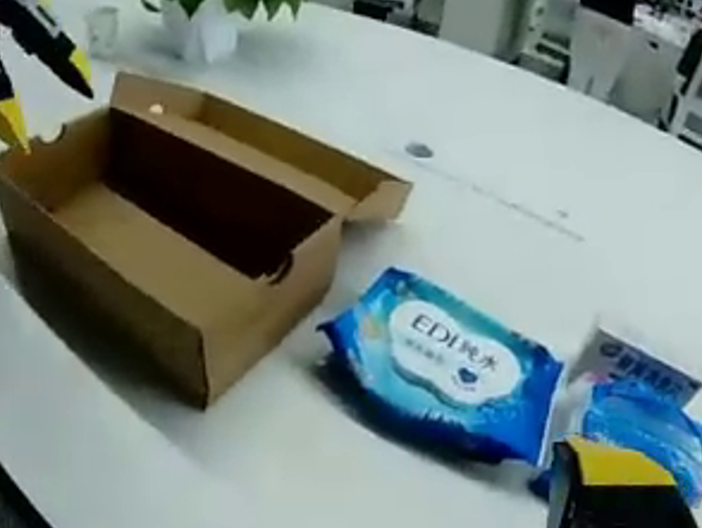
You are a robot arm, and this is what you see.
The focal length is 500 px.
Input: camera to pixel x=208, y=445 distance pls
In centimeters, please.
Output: Approximately 31.8 cm.
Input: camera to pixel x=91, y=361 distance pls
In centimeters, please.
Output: Approximately 34.3 cm.
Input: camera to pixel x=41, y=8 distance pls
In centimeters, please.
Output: Approximately 32.2 cm.
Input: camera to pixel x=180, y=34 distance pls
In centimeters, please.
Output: Approximately 79.0 cm.
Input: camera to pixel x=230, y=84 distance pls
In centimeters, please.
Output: Approximately 75.4 cm.
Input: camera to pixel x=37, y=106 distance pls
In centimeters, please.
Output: Approximately 61.9 cm.
